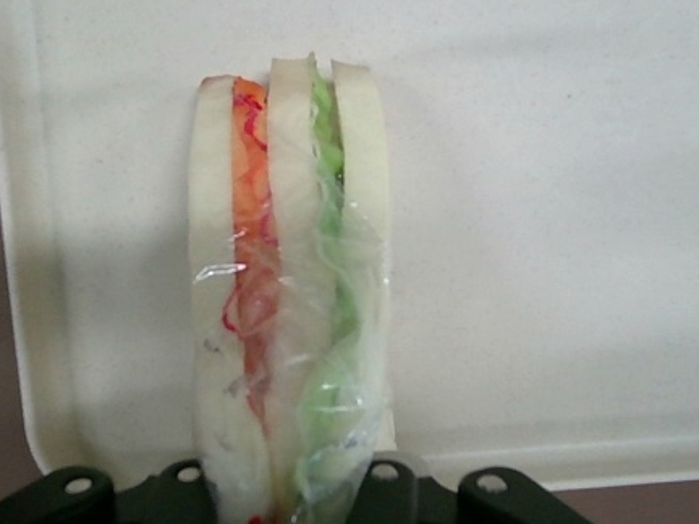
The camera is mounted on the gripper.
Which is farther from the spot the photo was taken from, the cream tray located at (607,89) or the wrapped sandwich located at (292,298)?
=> The cream tray.
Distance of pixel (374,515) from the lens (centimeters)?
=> About 10.6 cm.
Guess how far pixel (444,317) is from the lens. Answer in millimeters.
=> About 210 mm.
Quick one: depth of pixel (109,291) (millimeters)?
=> About 201 mm.
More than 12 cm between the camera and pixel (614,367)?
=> Yep.
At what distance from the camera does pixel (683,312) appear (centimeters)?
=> About 21.5 cm.
